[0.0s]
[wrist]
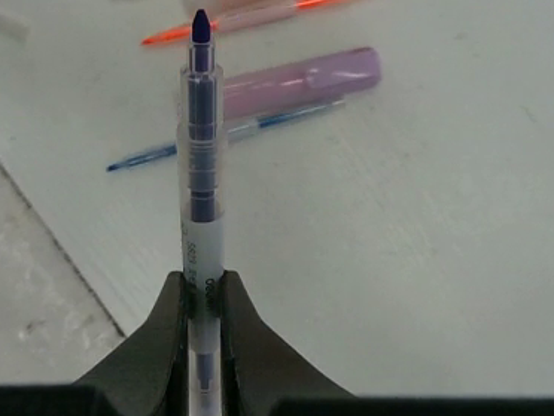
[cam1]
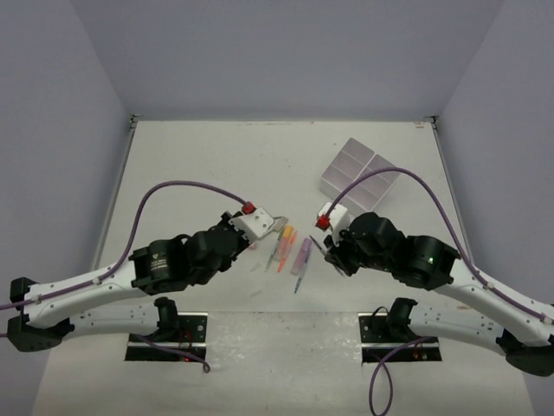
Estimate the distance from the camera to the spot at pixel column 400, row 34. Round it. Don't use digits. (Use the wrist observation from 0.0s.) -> Thirty-six centimetres
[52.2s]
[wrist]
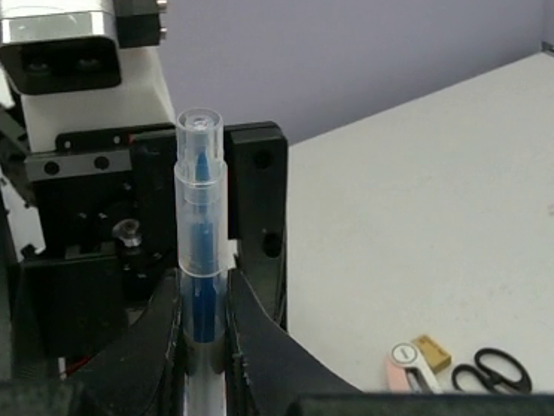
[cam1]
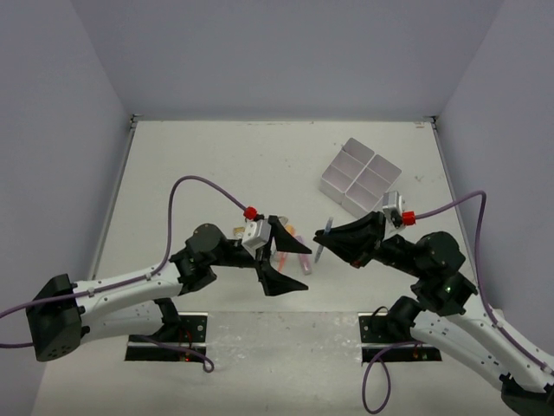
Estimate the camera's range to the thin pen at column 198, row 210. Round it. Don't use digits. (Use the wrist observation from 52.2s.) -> Eleven centimetres
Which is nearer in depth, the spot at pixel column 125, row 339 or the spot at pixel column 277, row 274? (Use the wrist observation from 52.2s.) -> The spot at pixel column 125, row 339
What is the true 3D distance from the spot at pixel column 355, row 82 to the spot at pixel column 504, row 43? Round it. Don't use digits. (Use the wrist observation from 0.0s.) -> Ten centimetres
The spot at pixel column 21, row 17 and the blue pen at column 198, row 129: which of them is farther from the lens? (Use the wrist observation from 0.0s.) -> The spot at pixel column 21, row 17
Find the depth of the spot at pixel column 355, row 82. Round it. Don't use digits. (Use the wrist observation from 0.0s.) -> Thirty-four centimetres
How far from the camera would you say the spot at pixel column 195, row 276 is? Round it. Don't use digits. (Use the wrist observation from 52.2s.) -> Eleven centimetres
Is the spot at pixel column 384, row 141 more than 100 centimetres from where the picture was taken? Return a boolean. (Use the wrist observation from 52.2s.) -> False
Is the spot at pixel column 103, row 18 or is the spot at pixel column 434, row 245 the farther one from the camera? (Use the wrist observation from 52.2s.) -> The spot at pixel column 434, row 245
